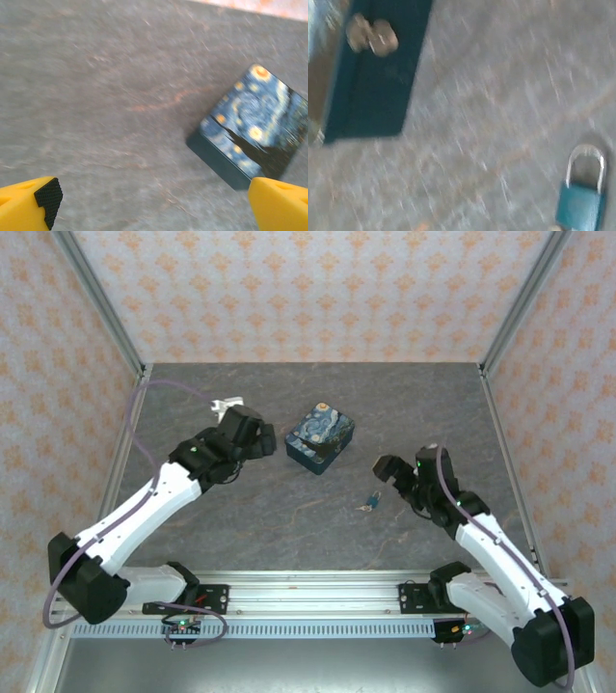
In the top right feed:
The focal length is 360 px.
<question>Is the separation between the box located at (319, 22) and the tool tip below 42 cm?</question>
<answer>Yes.</answer>
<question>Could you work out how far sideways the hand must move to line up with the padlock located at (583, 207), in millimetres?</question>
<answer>57 right</answer>
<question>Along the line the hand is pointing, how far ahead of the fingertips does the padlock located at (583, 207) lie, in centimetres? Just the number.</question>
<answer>8.0</answer>
